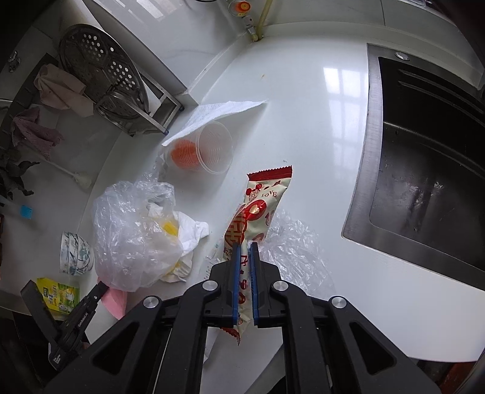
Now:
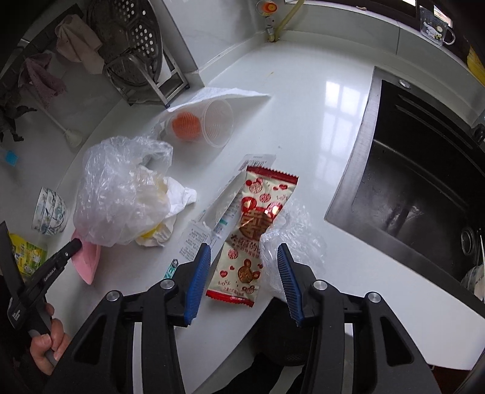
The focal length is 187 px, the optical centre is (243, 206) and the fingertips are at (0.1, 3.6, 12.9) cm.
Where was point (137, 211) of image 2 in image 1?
[151, 258]
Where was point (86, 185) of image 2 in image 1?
[99, 239]
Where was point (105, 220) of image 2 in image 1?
[122, 272]
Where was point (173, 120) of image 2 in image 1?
[171, 152]
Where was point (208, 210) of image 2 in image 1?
[220, 245]
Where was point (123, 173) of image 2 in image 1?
[130, 222]
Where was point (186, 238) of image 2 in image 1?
[204, 275]
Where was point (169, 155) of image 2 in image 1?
[171, 195]
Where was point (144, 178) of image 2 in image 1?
[150, 226]
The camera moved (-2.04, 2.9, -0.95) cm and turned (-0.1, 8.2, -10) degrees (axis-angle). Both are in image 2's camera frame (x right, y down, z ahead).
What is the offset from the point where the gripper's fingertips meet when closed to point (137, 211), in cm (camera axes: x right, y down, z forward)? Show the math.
Match in image 1: (151, 258)
Lens distortion: large, but it mostly cancels out here
With the camera's turn undone = (151, 258) rotated by (0.1, -8.2, 10) degrees = (106, 242)
Shift in x = 106 - 137 = -31 px
Pixels from centre = 106 - 243 = -137 px
Depth = (focal length * move right - pixels from centre * move ahead) / shift = (187 * (-2.04) - (-137) * (-0.95)) / (-31) = (-381.48 - 130.15) / (-31) = -511.63 / (-31) = 16.5 cm
Right of the camera ~ -10.6 cm
Down from the camera ~ 0.4 cm
Offset = (right, down, depth) - fingertips = (-10.6, 0.4, 16.5) - (0.1, 3.6, 12.9) = (-10.7, -3.2, 3.6) cm
If I closed now, would that point be between the fingertips? no
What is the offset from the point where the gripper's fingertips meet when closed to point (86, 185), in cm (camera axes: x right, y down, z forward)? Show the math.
Match in image 1: (99, 239)
Lens distortion: large, but it mostly cancels out here
With the camera's turn undone = (99, 239) rotated by (0.1, -8.2, 10) degrees = (47, 212)
Shift in x = 47 - 86 = -39 px
Pixels from centre = 47 - 243 = -196 px
Depth = (focal length * move right - pixels from centre * move ahead) / shift = (187 * (-2.04) - (-196) * (-0.95)) / (-39) = (-381.48 - 186.2) / (-39) = -567.68 / (-39) = 14.6 cm
Right of the camera ~ -16.7 cm
Down from the camera ~ -2.2 cm
Offset = (right, down, depth) - fingertips = (-16.7, -2.2, 14.6) - (0.1, 3.6, 12.9) = (-16.8, -5.8, 1.7) cm
If I closed now, would that point be between the fingertips? no
